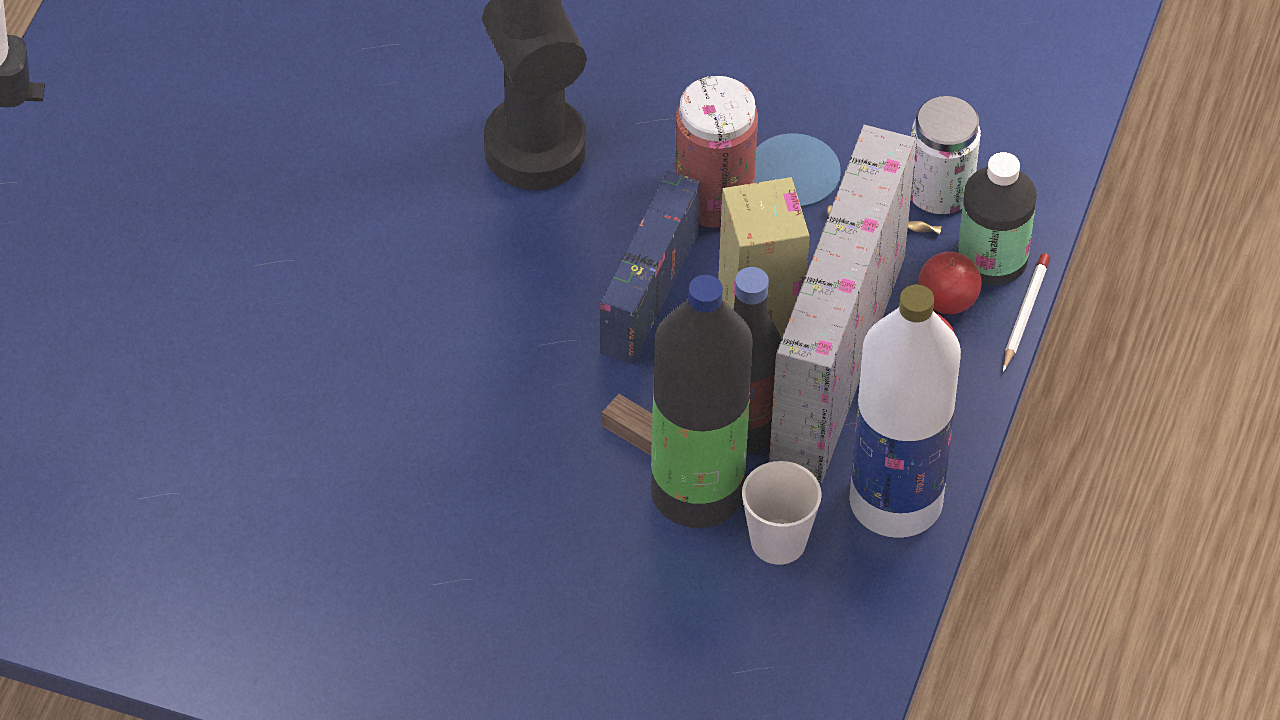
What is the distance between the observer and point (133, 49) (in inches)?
178.77

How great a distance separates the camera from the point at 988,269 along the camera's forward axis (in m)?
4.359

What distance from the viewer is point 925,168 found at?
4.374m

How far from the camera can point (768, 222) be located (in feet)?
13.656

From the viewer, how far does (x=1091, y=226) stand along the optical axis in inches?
209.82

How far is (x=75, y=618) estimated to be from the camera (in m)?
4.135

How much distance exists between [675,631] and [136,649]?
49.3cm

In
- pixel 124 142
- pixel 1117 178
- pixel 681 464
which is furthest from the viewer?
pixel 1117 178

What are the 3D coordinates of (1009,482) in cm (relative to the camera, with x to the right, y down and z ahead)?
(41.9, 13.9, 510.9)

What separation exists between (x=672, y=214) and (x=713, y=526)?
12.53 inches

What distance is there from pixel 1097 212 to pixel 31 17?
1317mm

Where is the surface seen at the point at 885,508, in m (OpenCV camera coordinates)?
(0.227, 0.137, 4.166)

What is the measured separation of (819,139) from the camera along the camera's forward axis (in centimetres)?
448.3

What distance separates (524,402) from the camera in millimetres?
4287

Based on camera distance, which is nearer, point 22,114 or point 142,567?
point 142,567

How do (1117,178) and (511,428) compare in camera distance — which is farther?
(1117,178)

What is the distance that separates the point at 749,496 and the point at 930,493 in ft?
0.548
